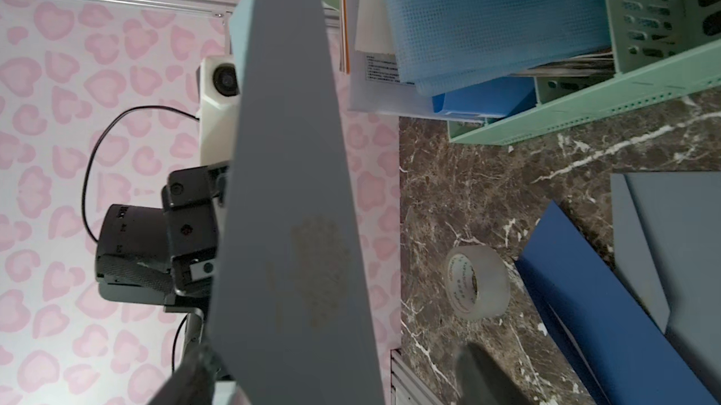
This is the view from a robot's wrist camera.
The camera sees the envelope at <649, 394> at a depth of 35 cm.
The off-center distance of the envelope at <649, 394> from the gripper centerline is 29 cm to the right.
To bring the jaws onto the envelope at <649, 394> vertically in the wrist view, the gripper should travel 25 cm down.
